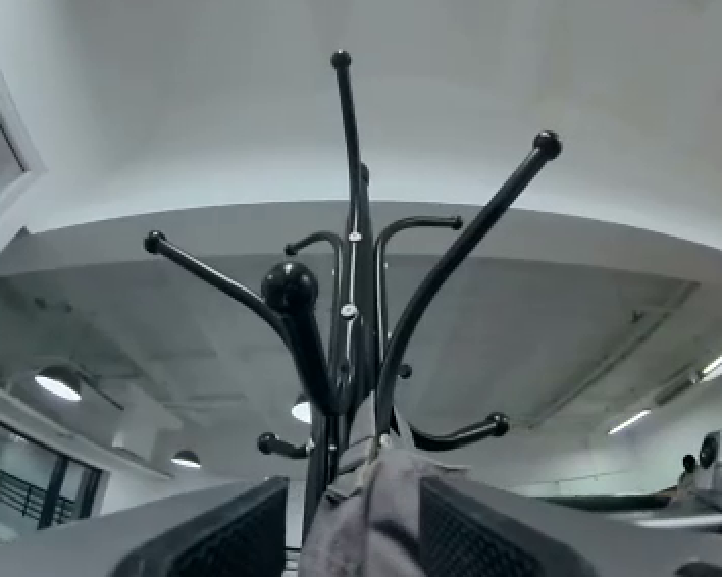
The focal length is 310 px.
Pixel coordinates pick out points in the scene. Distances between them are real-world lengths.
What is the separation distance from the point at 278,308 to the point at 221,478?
644.9 centimetres

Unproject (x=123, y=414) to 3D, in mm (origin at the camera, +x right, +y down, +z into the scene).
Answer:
(-3164, 1587, 3217)

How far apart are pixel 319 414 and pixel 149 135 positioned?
7.240ft

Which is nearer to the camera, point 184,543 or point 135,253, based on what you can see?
point 184,543

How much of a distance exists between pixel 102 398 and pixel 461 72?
16.179 ft

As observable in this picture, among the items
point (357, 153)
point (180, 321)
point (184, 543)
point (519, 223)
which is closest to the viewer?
point (184, 543)

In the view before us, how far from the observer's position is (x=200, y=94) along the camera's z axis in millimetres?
1692

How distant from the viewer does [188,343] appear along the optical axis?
3.330 m

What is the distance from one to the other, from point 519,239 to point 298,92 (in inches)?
63.10

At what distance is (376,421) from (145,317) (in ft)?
12.230

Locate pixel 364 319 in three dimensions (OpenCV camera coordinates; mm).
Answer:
(2, 22, 226)

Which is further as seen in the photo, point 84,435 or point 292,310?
point 84,435

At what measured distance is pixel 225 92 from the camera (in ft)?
5.641

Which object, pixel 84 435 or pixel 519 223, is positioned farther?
pixel 84 435

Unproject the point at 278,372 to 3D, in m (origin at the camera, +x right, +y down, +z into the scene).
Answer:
(-1.052, 1.050, 3.710)

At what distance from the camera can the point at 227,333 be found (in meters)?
3.183

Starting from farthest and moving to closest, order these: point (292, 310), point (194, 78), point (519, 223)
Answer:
point (194, 78) → point (519, 223) → point (292, 310)

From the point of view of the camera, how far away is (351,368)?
0.195 metres

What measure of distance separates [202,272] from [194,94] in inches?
83.15

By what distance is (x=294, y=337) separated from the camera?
11.4 cm

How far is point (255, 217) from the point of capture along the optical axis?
967 mm

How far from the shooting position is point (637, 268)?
3.468 ft

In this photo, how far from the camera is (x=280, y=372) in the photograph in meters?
3.712
